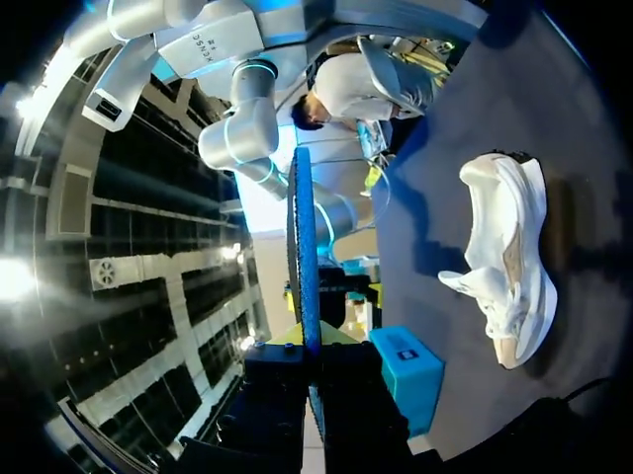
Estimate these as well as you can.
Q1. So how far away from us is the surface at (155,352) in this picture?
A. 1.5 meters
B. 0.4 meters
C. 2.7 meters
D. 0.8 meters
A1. C. 2.7 meters

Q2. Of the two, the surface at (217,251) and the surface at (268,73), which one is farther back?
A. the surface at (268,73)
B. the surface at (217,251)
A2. B. the surface at (217,251)

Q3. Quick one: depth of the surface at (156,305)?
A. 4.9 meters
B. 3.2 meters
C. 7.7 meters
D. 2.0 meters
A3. B. 3.2 meters

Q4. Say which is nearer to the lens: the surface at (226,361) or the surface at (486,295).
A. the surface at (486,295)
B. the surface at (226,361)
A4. A. the surface at (486,295)

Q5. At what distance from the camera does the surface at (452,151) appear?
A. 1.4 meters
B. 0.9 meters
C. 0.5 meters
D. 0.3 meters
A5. D. 0.3 meters

